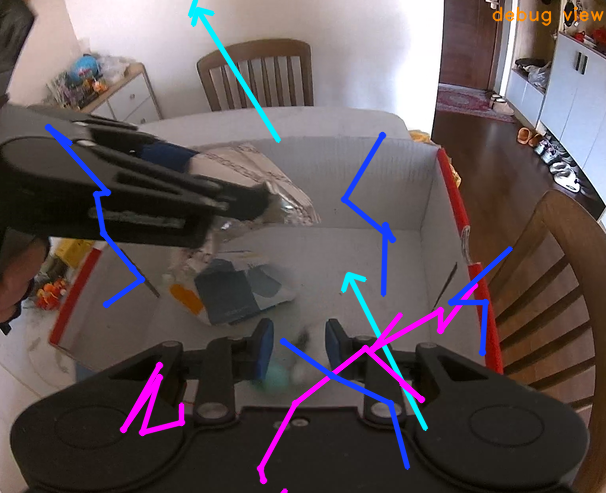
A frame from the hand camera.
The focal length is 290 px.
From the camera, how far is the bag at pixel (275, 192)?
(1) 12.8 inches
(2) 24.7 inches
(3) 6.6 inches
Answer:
(3)
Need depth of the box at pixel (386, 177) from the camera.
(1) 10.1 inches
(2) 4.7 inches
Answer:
(1)
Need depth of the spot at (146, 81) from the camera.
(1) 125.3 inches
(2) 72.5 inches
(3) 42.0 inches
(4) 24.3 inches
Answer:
(3)
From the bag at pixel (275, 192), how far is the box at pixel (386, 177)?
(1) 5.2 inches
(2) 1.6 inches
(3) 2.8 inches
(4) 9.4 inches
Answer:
(1)
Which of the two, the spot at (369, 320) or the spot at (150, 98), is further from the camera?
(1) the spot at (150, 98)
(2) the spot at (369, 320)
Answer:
(1)
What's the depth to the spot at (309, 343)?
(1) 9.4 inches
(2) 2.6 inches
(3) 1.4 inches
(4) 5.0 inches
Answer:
(1)
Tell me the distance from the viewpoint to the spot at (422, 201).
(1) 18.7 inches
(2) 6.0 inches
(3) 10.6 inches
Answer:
(3)
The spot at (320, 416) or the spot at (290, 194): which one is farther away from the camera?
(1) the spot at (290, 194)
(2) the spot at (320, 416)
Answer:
(1)
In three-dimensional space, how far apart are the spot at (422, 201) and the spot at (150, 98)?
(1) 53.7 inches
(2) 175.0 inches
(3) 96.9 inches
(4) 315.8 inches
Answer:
(1)
